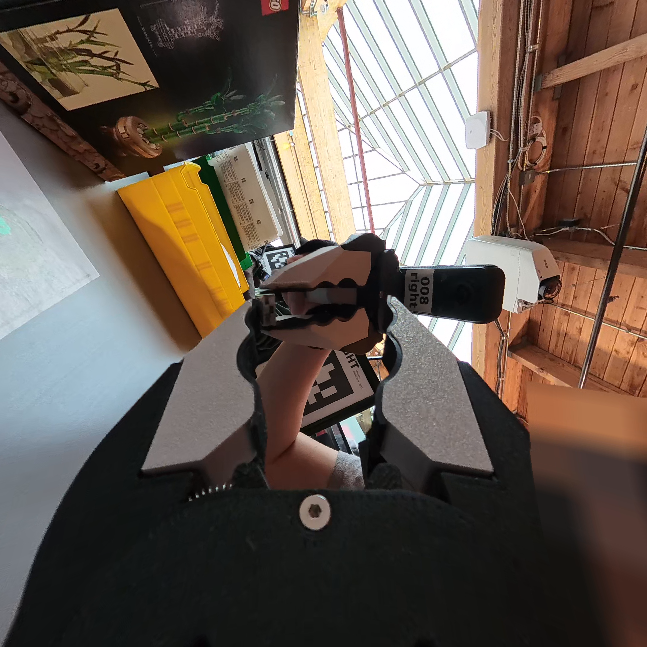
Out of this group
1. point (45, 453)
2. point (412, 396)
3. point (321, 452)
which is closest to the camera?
point (412, 396)

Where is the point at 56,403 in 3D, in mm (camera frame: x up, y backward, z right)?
(-52, -176, -173)

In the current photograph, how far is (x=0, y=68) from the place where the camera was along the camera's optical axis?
20.3cm

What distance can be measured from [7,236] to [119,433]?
0.710ft

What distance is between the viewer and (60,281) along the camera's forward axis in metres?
0.216

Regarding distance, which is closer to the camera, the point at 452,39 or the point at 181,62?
the point at 181,62

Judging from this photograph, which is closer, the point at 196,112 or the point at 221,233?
the point at 196,112

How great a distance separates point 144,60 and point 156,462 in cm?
33.0

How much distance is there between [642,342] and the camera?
7.112 feet

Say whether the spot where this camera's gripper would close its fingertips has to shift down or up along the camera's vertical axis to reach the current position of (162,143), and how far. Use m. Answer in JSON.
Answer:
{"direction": "up", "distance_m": 0.202}

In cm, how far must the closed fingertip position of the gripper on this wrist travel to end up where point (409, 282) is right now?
12.8

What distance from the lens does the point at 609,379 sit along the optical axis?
2.499 m

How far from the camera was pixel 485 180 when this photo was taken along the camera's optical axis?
2351 millimetres

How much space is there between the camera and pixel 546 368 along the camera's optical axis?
2830 millimetres

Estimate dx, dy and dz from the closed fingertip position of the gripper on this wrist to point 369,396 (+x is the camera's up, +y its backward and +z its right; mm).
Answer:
(-192, -510, 114)

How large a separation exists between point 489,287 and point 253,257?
3.470 feet

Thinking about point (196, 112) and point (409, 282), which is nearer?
point (409, 282)

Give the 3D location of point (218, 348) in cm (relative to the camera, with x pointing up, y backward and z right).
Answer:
(-0.9, -9.7, -3.8)

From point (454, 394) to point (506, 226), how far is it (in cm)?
300.6

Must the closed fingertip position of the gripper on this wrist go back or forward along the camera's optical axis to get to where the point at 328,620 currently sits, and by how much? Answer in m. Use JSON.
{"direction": "back", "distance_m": 0.114}

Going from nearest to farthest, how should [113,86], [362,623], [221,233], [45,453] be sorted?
[362,623], [45,453], [113,86], [221,233]

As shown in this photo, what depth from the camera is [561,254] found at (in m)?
2.239

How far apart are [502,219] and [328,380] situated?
8.522ft

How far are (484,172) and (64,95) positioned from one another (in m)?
2.876

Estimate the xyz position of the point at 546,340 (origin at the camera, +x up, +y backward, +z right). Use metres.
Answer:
(-0.186, -2.965, 2.439)

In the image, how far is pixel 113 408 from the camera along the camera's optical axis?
22.3 centimetres

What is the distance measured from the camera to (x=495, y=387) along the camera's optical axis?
134.93 inches
